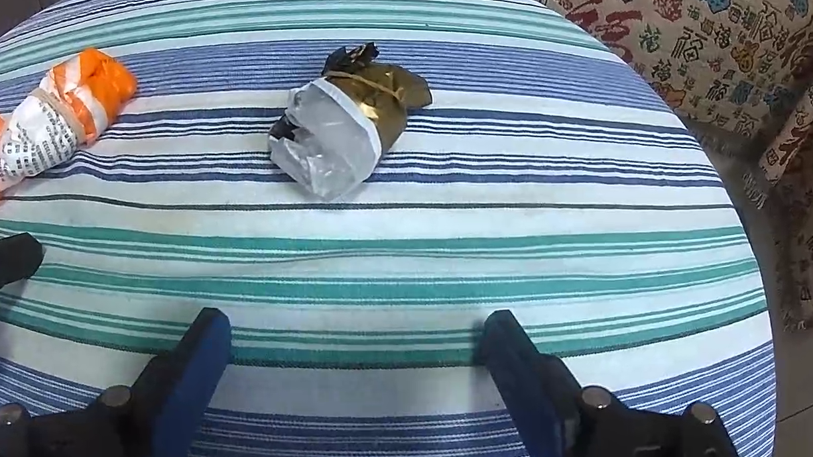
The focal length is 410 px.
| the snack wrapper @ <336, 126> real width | 35 millimetres |
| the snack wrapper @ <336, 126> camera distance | 130 millimetres |
